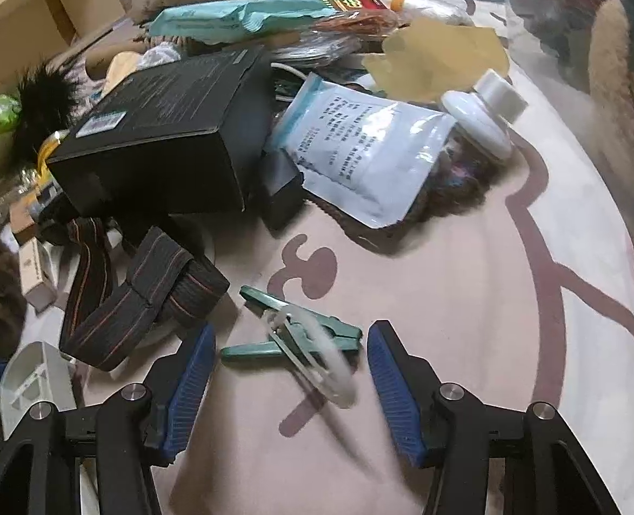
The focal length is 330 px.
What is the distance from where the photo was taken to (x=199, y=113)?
11.7cm

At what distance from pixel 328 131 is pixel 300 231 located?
5.6 centimetres

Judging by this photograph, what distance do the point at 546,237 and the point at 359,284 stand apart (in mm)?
94

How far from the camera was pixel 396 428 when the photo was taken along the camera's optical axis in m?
0.082

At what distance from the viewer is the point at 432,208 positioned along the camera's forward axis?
15.5 cm

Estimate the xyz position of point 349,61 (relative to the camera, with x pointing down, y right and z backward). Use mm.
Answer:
(-141, 26, -211)

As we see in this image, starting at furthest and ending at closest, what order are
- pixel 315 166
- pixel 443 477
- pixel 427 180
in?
pixel 315 166 → pixel 427 180 → pixel 443 477

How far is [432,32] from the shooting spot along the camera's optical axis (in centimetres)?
19.5

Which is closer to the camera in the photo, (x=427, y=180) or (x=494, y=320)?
(x=494, y=320)

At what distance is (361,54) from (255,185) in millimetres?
140

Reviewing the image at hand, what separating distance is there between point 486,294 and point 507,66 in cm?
18.7

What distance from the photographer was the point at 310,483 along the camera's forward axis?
0.094 m

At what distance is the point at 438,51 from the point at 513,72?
0.311ft

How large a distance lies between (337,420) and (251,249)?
0.291ft

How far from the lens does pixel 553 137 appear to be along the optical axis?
0.168 metres

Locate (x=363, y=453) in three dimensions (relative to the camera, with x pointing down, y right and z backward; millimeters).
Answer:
(66, 17, -98)

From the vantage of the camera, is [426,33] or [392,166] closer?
[392,166]

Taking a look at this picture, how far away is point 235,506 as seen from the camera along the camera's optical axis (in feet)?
0.296

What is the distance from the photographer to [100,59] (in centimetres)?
26.5

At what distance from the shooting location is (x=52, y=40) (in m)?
0.660

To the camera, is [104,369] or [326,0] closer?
[104,369]

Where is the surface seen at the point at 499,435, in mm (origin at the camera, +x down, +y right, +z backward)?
(45, 47, -66)

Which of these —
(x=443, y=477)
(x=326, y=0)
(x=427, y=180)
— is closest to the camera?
(x=443, y=477)
